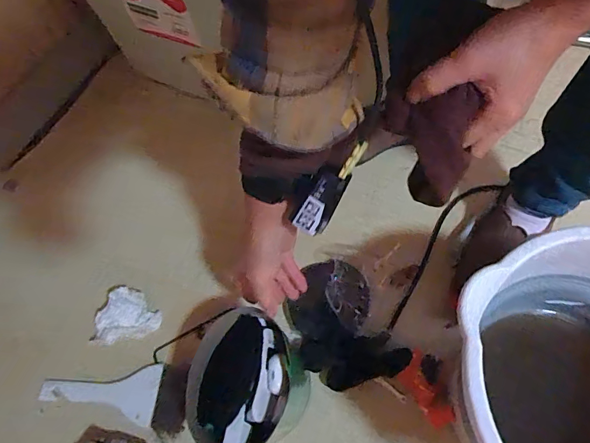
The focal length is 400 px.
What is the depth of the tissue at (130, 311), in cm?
53.8
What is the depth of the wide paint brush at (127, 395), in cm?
50.5
